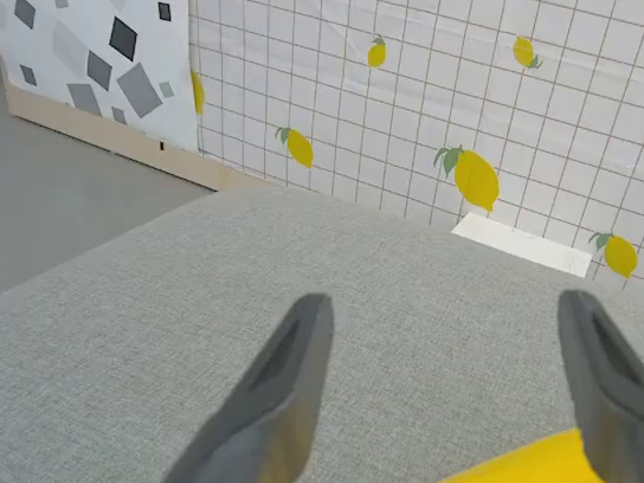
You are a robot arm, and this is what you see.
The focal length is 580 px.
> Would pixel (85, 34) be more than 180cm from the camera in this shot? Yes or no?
No
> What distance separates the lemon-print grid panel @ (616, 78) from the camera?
75.3cm
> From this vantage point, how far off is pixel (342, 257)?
39.2cm
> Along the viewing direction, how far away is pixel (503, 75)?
83.3cm
